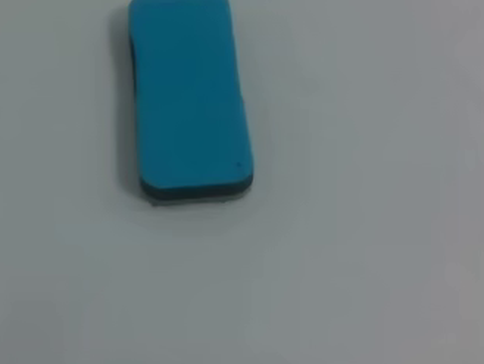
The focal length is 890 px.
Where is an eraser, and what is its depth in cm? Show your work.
Location: (187, 93)
Edge pixels: (135, 99), (241, 91)
Apparent size = √((241 - 135)² + (99 - 91)²) = 106 px
True size ≈ 4.3 cm
Depth = focal length × true size / apparent size = 890 × 4.3 / 106 = 36.1 cm
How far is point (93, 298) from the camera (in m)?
0.33
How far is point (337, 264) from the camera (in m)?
0.33
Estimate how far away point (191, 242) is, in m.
0.34
